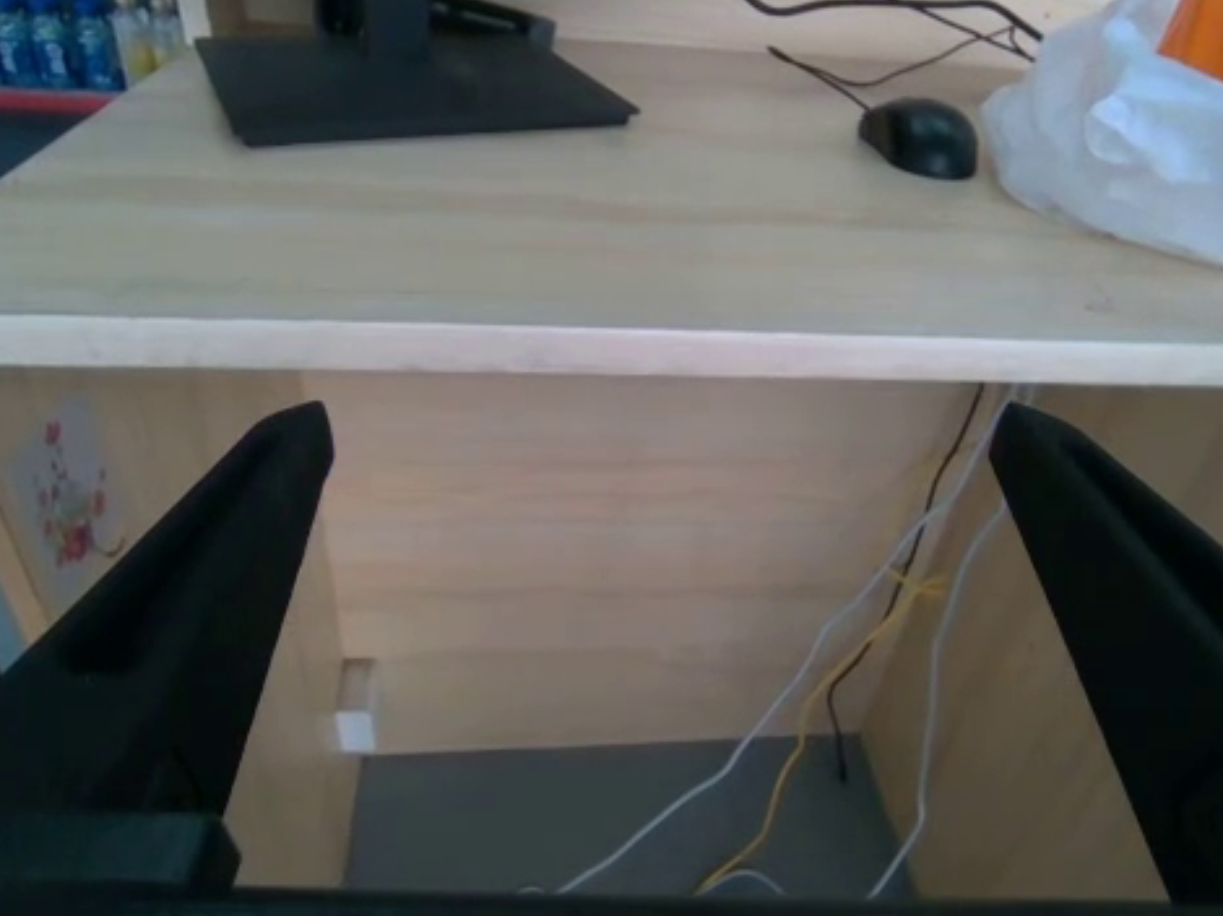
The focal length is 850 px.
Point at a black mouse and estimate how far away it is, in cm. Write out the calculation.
Location: (922, 134)
Opposite edges: (862, 139), (977, 139)
Apparent size = 977 - 862 = 115 px
Actual size ≈ 6.4 cm
Depth = focal length × actual size / apparent size = 850 × 6.4 / 115 = 47.3 cm
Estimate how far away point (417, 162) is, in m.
0.424
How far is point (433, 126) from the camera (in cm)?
45.7
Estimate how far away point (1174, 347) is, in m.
0.320
